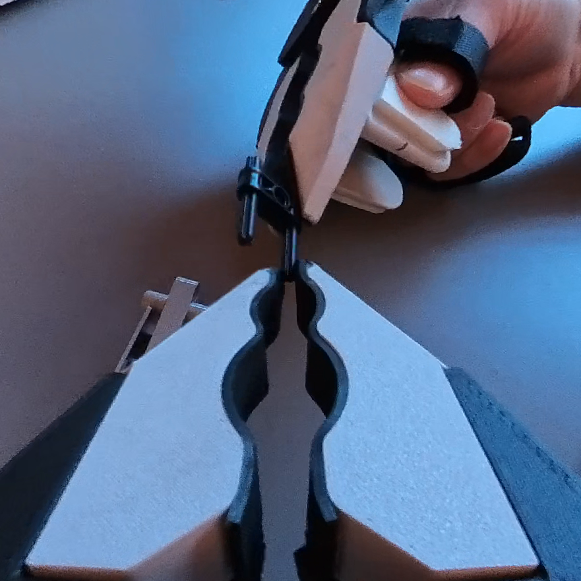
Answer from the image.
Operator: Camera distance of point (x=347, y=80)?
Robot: ~160 mm
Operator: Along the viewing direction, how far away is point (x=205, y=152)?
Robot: ~262 mm
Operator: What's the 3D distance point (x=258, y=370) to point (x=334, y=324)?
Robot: ~18 mm
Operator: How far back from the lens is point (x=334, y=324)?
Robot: ~108 mm
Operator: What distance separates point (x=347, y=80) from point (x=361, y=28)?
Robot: ~18 mm
